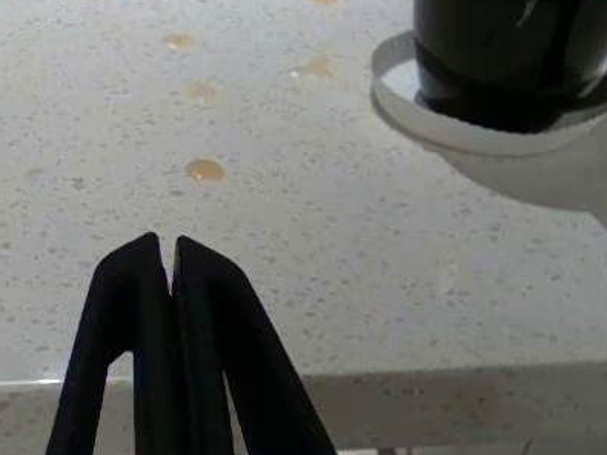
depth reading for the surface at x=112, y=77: 0.48 m.
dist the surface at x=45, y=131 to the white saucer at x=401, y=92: 0.16 m.
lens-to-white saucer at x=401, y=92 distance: 0.48 m.
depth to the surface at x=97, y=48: 0.50 m.
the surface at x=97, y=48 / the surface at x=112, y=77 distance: 0.03 m.
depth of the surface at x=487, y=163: 0.45 m.
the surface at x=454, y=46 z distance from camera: 0.45 m.
